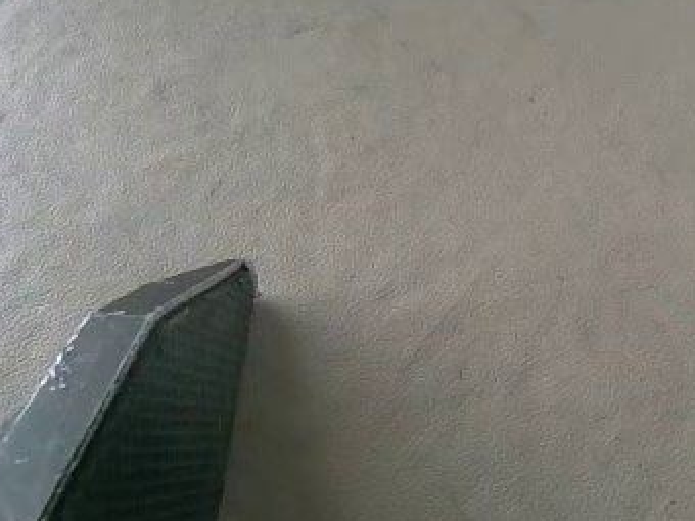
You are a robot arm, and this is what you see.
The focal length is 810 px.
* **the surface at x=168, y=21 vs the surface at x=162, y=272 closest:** the surface at x=162, y=272
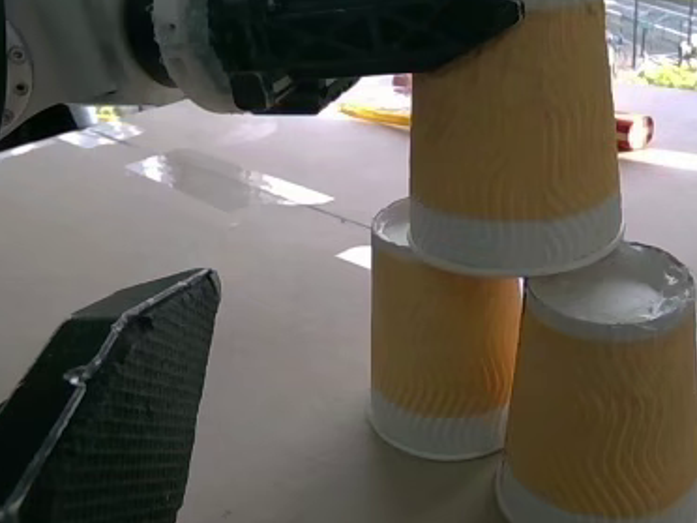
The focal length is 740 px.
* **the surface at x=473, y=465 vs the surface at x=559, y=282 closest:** the surface at x=559, y=282
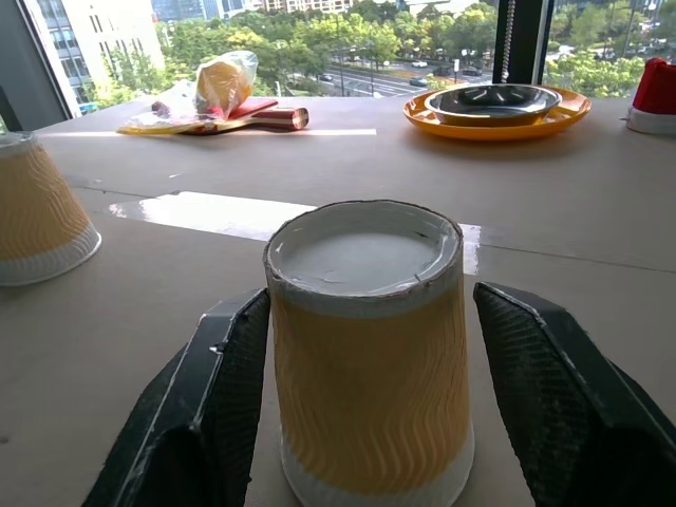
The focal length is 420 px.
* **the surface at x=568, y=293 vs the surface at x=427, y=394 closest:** the surface at x=427, y=394
